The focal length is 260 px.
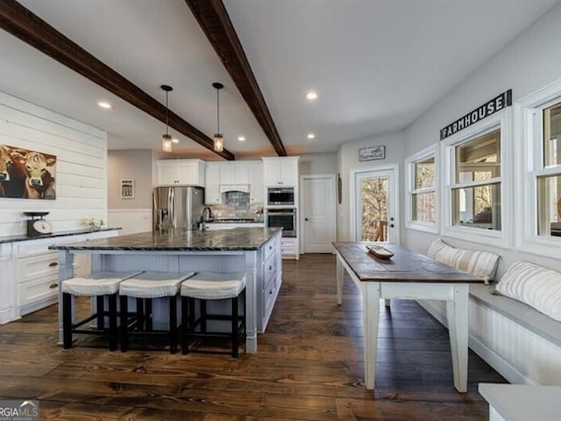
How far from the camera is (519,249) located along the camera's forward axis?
6.75 feet

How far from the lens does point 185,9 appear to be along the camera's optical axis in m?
1.83

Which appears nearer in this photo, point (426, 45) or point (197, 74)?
point (426, 45)

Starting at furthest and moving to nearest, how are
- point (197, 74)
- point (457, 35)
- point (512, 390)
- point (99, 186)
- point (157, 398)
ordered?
point (99, 186) → point (197, 74) → point (457, 35) → point (157, 398) → point (512, 390)

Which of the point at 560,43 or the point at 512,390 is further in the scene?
the point at 560,43

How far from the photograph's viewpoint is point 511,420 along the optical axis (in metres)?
0.70

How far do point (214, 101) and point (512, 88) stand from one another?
3.12m

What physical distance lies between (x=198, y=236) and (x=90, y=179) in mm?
2717

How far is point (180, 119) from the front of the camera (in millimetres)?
4048

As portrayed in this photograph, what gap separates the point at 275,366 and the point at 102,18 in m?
2.85

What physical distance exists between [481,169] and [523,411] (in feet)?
8.68

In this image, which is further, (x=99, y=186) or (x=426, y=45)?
(x=99, y=186)

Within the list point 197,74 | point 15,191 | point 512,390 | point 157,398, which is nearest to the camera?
point 512,390

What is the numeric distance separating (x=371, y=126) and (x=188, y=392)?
4.38 metres

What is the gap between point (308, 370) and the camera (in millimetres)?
1893

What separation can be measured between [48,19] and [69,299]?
218 centimetres

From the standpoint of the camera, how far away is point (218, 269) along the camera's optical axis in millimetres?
2475

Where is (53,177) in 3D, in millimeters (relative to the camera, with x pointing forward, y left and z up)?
(3775, 3131, 460)

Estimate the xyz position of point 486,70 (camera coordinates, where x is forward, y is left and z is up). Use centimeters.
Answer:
(242, -200, 136)

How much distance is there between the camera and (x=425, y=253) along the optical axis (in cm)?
378

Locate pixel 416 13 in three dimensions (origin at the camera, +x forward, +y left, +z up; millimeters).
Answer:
(1823, -983, 1420)

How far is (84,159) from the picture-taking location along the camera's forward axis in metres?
4.29

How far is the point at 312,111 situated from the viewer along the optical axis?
3728 mm
